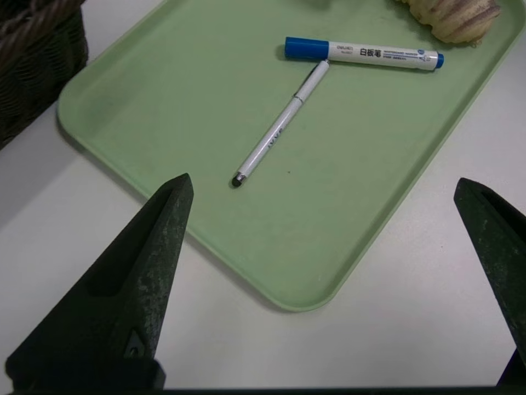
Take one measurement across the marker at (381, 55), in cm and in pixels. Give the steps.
Real span ~ 14.2 cm
Edge pixels: (285, 47), (444, 61)
Span in pixels = sqrt((444 - 285)**2 + (61 - 47)**2) = 160 px
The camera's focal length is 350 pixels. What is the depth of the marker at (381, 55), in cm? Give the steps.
Distance = focal length * real span / span in pixels = 350 * 14.2 / 160 = 31.1 cm
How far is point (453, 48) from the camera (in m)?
0.33
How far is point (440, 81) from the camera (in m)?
0.32
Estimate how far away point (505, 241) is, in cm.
9.3
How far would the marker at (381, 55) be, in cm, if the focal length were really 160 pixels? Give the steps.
Distance = focal length * real span / span in pixels = 160 * 14.2 / 160 = 14.2 cm
